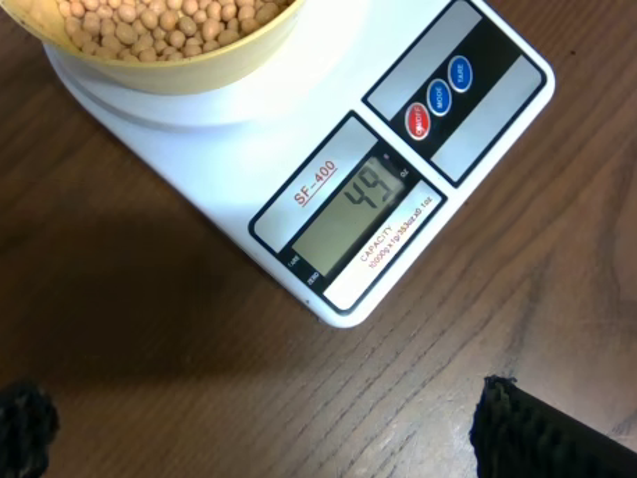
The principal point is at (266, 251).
Roughly where is the display relative to the camera, in metres? Use x right, y up, z backward for the axes and give x, y, z. -> (0.042, 0.025, -0.183)
